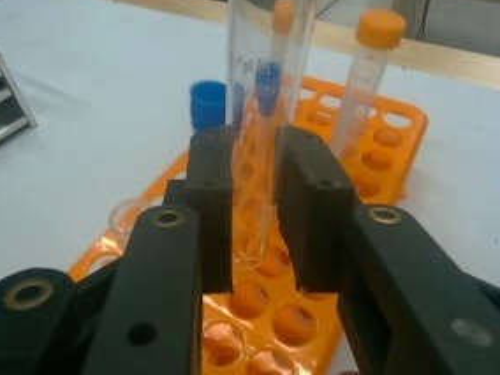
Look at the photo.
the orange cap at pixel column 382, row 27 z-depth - 7 inches
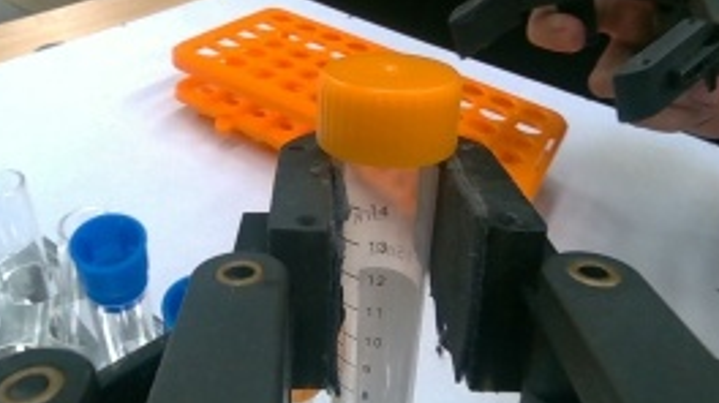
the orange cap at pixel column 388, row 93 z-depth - 3 inches
